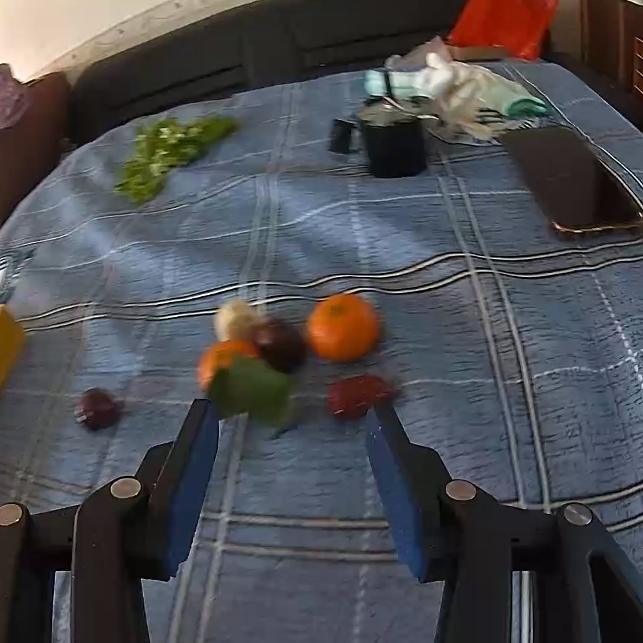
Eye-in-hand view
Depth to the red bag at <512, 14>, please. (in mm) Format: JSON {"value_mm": 711}
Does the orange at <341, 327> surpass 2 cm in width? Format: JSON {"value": true}
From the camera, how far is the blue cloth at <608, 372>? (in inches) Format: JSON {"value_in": 6.4}
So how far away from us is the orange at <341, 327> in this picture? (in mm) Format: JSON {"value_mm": 212}
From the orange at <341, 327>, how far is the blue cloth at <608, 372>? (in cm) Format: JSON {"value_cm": 14.9}
